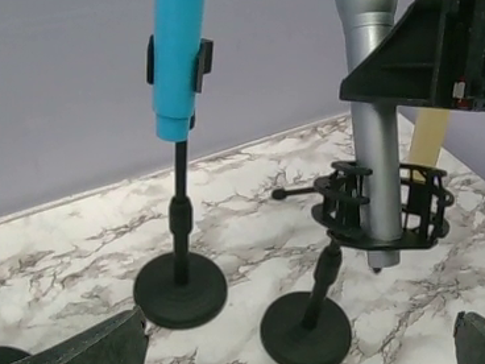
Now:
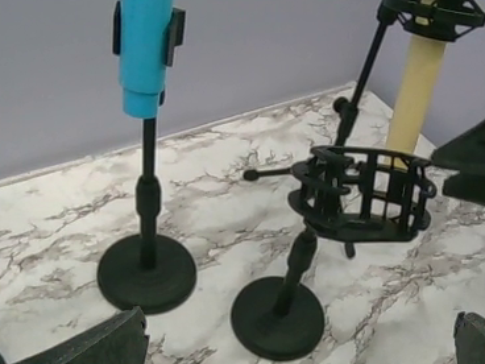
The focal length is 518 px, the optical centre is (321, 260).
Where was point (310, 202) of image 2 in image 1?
[332, 214]
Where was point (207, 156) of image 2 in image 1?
[237, 177]
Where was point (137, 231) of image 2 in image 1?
[171, 249]
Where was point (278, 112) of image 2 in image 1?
[305, 133]
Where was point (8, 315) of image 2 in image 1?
[51, 330]
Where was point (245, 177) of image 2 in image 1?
[274, 196]
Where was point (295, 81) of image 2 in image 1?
[321, 102]
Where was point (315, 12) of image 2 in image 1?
[339, 36]
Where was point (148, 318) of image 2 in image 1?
[181, 332]
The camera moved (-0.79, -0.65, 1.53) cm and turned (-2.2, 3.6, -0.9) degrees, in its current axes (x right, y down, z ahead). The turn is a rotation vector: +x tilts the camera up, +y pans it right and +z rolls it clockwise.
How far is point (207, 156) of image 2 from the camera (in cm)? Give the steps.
Same point in image 1: (237, 177)
Lens distortion: small
Corrected for the turn = (237, 177) rotated by (2.2, -3.6, 0.9) degrees = (204, 154)
Parallax in x = 204 − 207 = -3 px, too small to triangulate
Depth by eye ≈ 75.6 cm
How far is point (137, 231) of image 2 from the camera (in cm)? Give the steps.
Same point in image 1: (171, 249)
Lens distortion: small
Corrected for the turn = (171, 249) rotated by (2.2, -3.6, 0.9) degrees = (135, 226)
Parallax in y = 226 − 231 = -5 px, too small to triangulate
Depth by eye ≈ 63.9 cm
